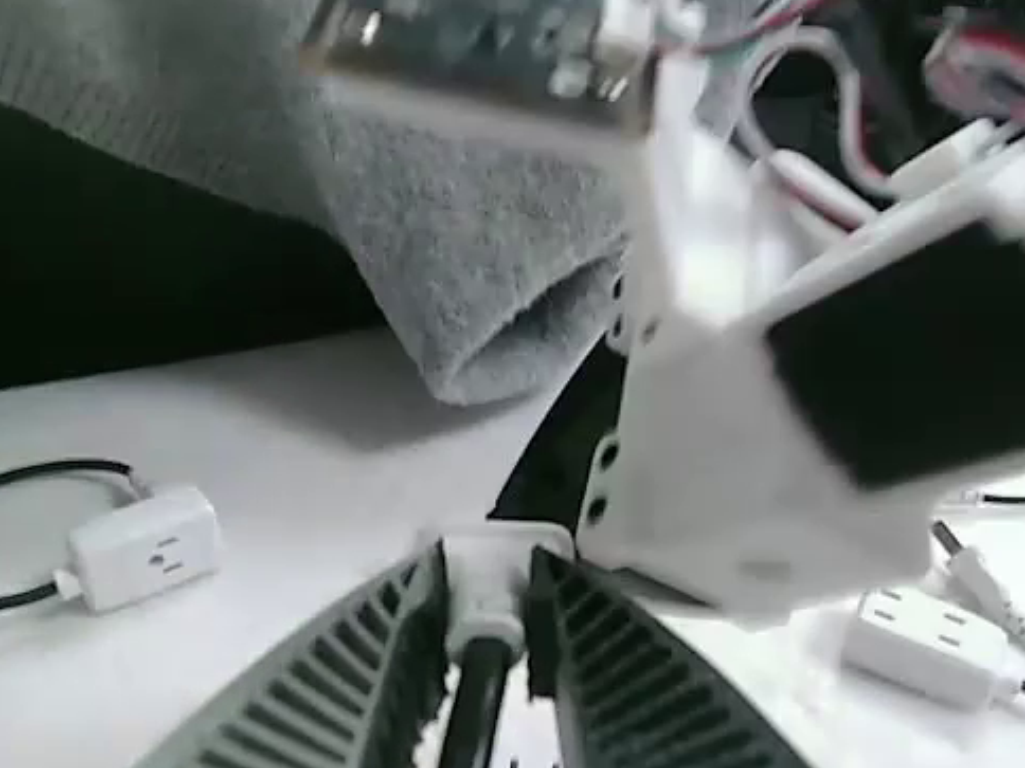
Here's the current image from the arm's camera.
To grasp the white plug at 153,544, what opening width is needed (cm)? about 3.3 cm
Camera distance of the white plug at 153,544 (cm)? about 34.0 cm
